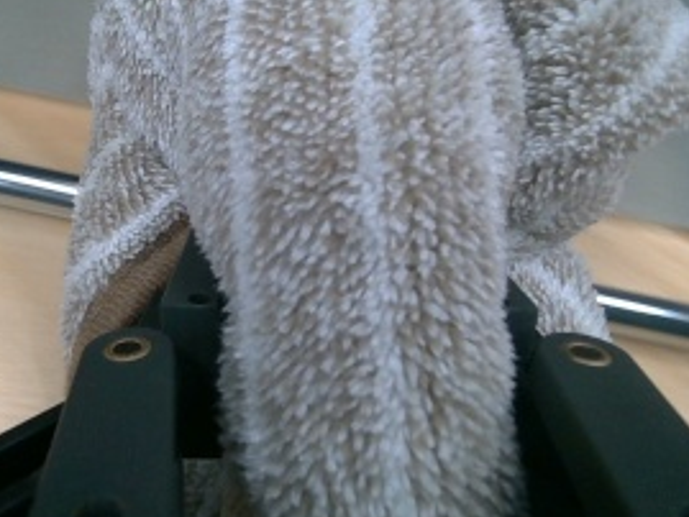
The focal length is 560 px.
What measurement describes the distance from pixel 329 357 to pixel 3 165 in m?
0.099

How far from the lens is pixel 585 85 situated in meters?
0.081

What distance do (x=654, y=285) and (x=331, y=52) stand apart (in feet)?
0.359

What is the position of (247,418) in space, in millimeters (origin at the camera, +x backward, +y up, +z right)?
(-67, -19, -12)

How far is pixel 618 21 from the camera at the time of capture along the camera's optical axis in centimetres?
8.1

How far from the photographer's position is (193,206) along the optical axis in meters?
0.074

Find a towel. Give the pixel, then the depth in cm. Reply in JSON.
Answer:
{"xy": [352, 193], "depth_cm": 6.6}

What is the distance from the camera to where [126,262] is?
0.083m

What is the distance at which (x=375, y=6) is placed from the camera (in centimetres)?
7.1

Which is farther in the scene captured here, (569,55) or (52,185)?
(52,185)

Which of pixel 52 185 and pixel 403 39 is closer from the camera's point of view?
pixel 403 39

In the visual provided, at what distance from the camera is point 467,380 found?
0.067 metres

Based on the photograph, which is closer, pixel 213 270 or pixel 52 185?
pixel 213 270

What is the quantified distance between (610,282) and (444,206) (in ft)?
0.293

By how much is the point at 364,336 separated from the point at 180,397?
2.4 centimetres

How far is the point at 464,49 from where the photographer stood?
0.073m

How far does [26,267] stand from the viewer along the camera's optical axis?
0.359ft

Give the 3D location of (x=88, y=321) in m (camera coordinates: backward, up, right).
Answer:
(-0.084, -0.010, -0.040)
